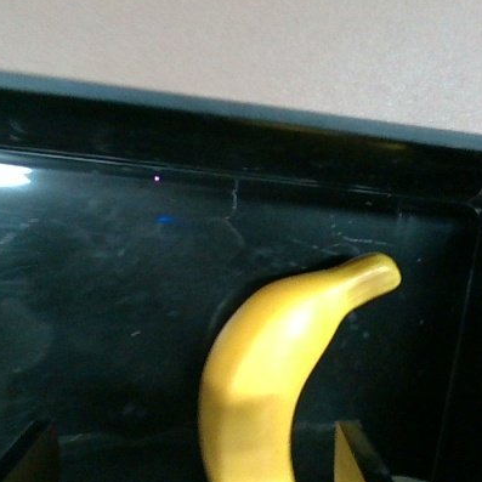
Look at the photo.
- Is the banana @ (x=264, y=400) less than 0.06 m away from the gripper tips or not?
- yes
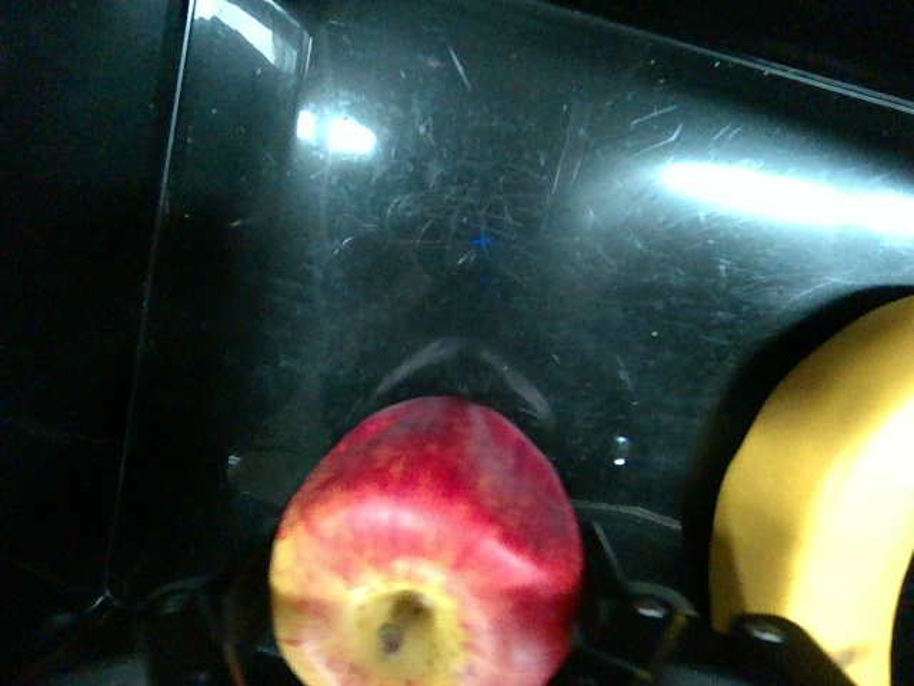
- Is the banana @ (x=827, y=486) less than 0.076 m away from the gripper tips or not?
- no
